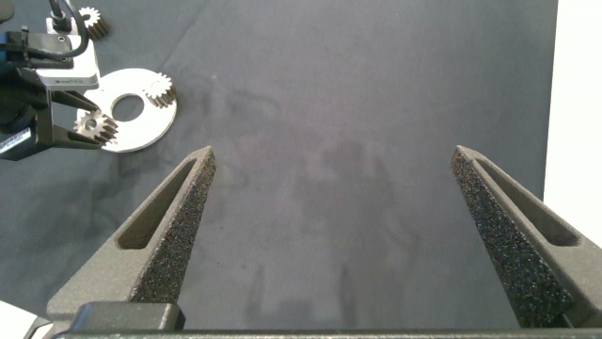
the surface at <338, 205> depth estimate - 16.5 in
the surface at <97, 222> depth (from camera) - 15.7 in
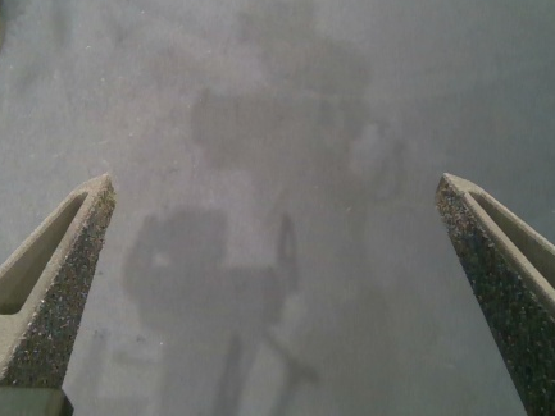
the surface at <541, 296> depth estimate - 3.4 in
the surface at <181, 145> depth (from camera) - 12.4 in
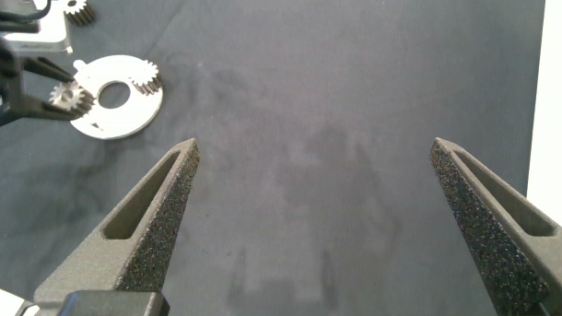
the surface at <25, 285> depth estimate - 14.4 in
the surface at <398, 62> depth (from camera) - 19.3 in
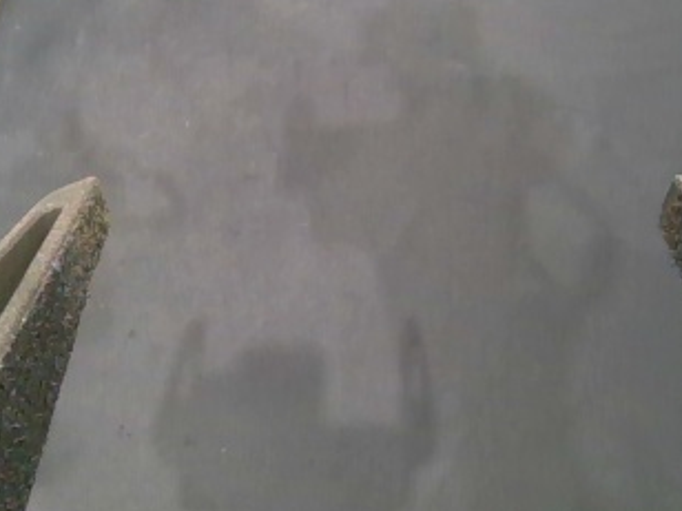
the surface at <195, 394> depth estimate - 13.7 in
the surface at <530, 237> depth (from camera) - 14.6 in
